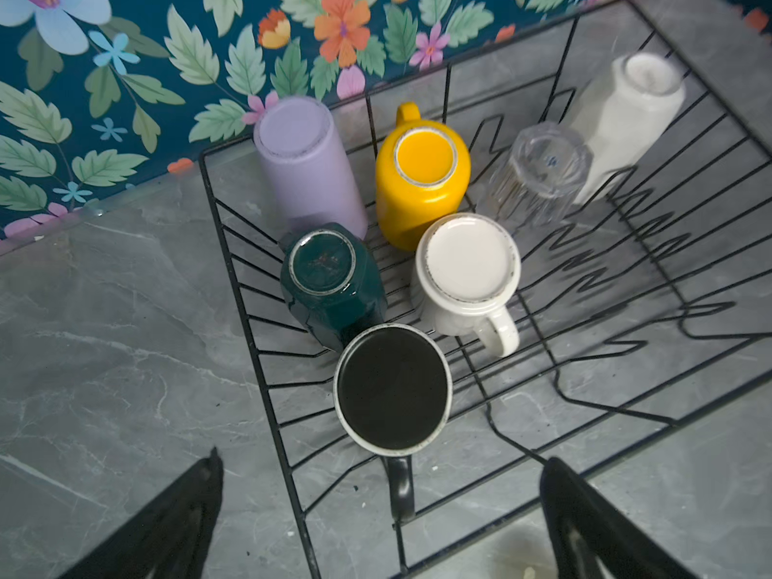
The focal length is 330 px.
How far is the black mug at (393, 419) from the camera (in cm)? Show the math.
Physical size ≈ 7.0 cm
Endpoints: (334, 399), (437, 435)
Apparent size = sqrt((437 - 334)^2 + (435 - 399)^2) = 109 px
Distance = focal length * physical size / apparent size = 330 * 7.0 / 109 = 21.2 cm
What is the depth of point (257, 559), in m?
0.29
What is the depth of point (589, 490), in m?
0.08
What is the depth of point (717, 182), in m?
0.39
